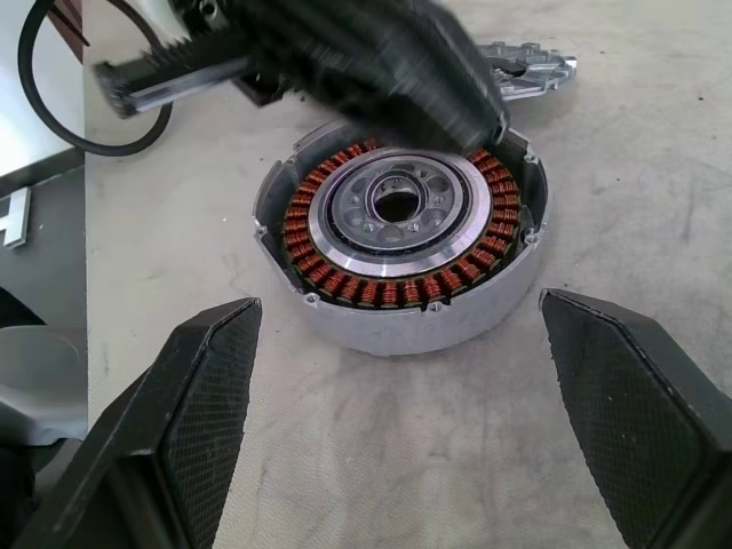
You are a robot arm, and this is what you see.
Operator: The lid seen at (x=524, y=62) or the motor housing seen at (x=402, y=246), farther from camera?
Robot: Probably the lid.
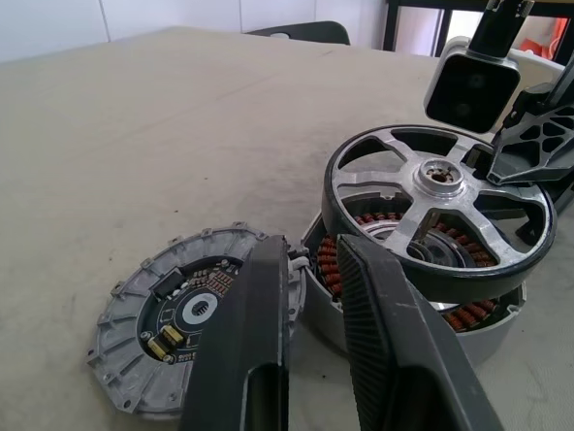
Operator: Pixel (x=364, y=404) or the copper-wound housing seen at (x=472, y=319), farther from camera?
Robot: Probably the copper-wound housing seen at (x=472, y=319).
